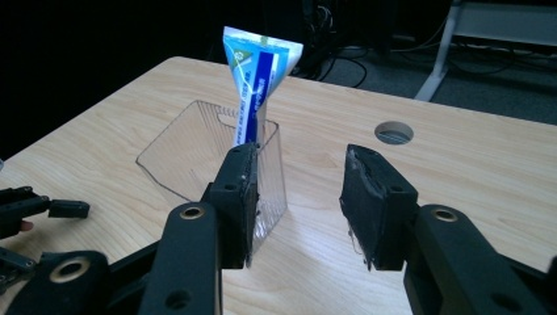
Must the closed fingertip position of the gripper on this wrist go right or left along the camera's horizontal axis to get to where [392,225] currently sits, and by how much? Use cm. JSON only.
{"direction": "right", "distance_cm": 2.2}

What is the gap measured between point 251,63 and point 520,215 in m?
0.295

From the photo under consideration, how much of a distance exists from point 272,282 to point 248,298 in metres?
0.025

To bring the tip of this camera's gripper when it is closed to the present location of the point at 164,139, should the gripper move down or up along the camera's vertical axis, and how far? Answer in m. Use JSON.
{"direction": "up", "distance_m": 0.024}

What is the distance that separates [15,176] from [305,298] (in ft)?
1.598

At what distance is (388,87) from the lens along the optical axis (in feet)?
5.168

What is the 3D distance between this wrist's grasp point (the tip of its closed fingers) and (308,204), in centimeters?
22.0

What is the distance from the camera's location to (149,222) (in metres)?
0.342

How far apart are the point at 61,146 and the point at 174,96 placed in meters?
0.207

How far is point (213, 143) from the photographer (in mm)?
333

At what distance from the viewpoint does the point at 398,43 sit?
1.913 metres

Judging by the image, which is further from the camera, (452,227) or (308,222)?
(308,222)

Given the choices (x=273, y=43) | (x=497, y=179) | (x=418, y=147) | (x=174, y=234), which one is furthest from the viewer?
(x=418, y=147)

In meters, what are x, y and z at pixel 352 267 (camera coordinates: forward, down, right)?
(0.267, 0.103, 0.070)

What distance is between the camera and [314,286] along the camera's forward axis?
260mm

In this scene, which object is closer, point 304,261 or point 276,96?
point 304,261

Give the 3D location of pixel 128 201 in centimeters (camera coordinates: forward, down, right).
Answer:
(37.1, 5.8, -19.6)

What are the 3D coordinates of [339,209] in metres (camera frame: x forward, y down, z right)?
(0.314, 0.057, 0.068)

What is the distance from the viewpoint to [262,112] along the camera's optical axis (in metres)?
0.221

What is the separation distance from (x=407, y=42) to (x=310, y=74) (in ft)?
2.421

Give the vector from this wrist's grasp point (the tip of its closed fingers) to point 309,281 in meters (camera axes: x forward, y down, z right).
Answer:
(0.152, 0.109, 0.020)

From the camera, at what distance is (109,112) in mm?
542

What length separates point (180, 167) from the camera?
12.12 inches

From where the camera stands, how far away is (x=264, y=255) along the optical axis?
28.9 centimetres

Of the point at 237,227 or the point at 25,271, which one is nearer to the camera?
the point at 237,227

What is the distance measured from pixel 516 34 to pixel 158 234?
1.654 meters

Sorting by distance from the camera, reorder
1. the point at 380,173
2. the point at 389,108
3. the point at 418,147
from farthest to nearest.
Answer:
the point at 389,108 → the point at 418,147 → the point at 380,173
